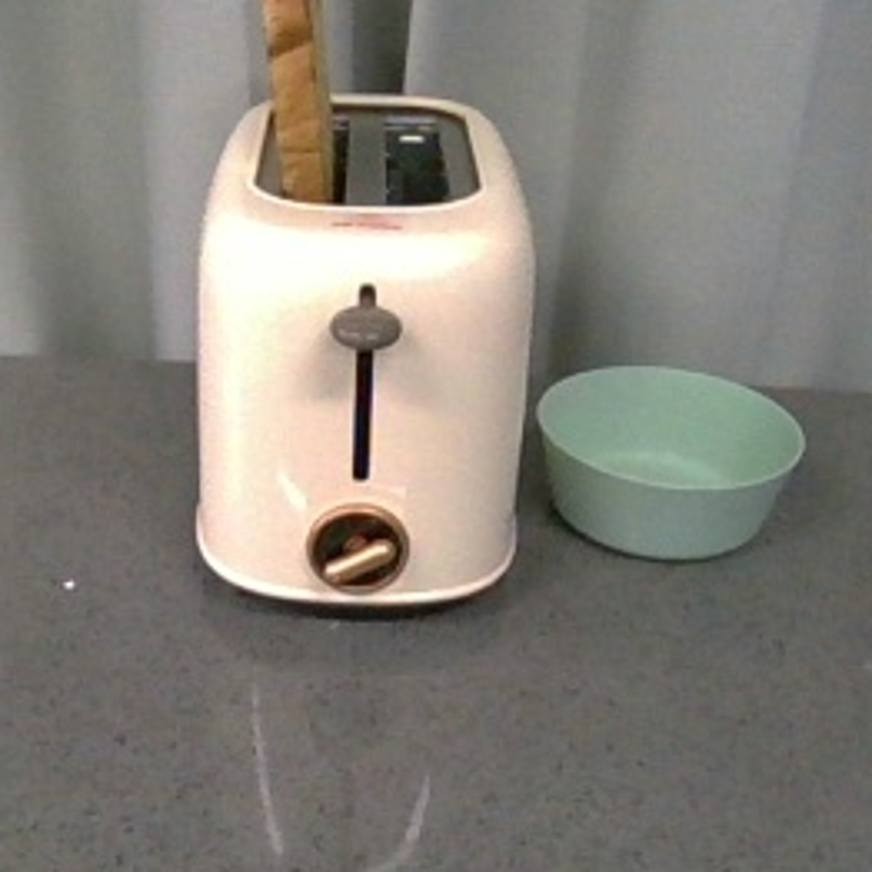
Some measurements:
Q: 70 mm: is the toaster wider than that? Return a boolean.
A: True
